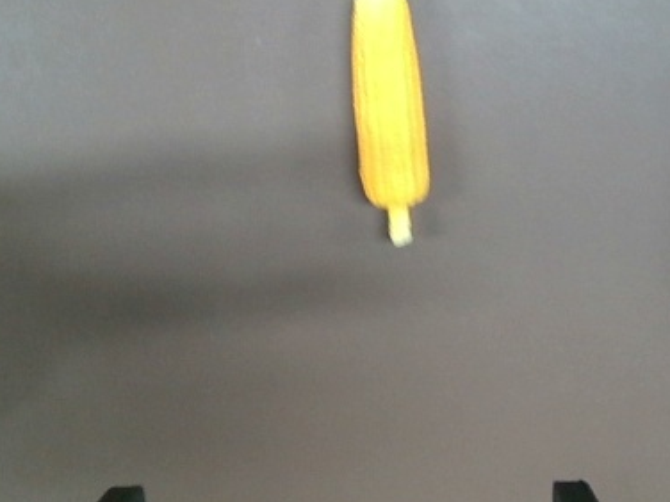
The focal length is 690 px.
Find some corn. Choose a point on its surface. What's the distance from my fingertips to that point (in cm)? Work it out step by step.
Where the fingertips would meet: pixel (352, 492), depth ≈ 16.4 cm
Corn: pixel (391, 95), depth ≈ 48.1 cm
Ahead = object depth − fingertip depth = 48.1 − 16.4 = 31.7 cm
Right of the fingertips ≈ 0.6 cm
Down from the fingertips ≈ -16.2 cm
Total distance = √(ahead² + right² + down²) = √(31.7² + 0.6² + (-16.2)²) = 35.6 cm
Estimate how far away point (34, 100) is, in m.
0.528
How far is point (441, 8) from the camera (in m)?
0.502
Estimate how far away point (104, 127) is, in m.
0.532
